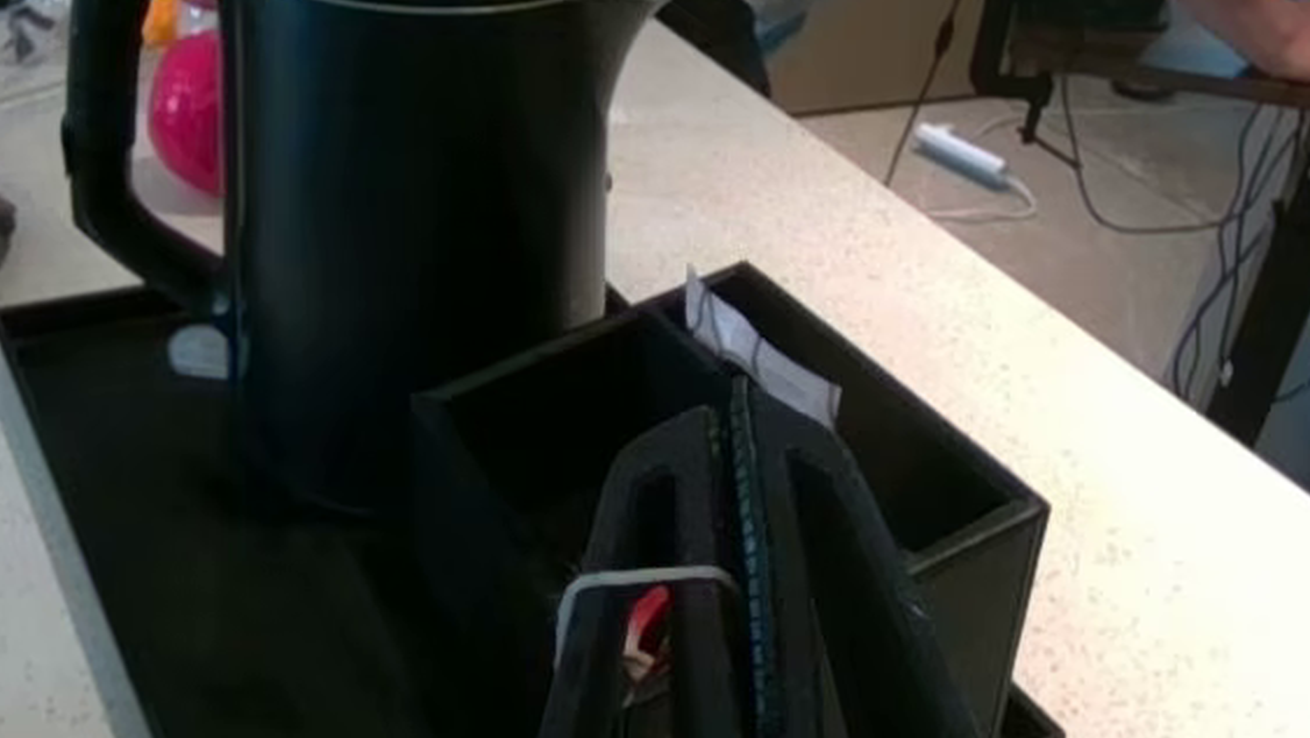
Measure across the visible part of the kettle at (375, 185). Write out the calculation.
Physical size ≈ 19.1 cm
Edge pixels: (63, 119), (604, 235)
Apparent size = √((604 − 63)² + (235 − 119)²) = 553 px
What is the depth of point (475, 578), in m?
0.449
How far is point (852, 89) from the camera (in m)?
2.798
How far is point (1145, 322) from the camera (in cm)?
225.8
